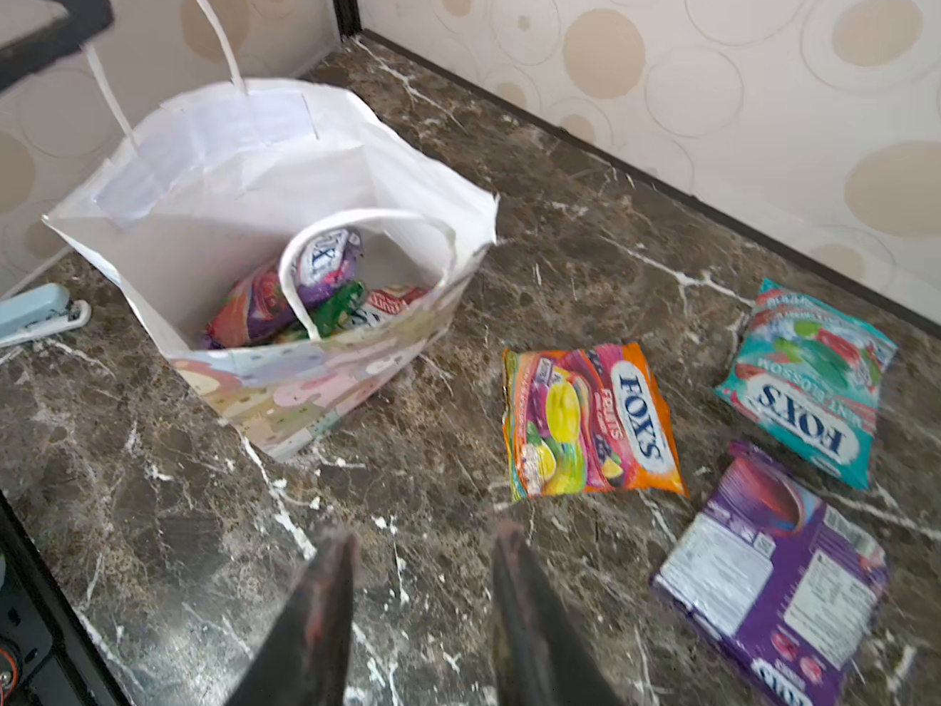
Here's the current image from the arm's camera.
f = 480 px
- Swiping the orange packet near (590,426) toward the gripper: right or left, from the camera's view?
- left
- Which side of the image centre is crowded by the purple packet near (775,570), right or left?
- right
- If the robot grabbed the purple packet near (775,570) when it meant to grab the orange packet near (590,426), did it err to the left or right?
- right
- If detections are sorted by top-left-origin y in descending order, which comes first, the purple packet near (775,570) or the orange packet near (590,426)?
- the purple packet
